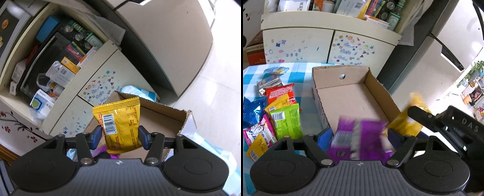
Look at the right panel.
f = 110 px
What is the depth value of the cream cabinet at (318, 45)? The picture puts the cream cabinet at (318, 45) at a depth of 339 mm.
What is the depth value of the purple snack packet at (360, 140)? The picture puts the purple snack packet at (360, 140) at a depth of 125 mm.
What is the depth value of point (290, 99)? The picture puts point (290, 99) at a depth of 241 mm.
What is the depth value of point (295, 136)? The picture puts point (295, 136) at a depth of 208 mm.
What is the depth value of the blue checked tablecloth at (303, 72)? The picture puts the blue checked tablecloth at (303, 72) at a depth of 342 mm.
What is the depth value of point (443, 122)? The picture puts point (443, 122) at a depth of 81 mm.
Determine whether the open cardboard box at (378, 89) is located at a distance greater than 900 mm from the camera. No
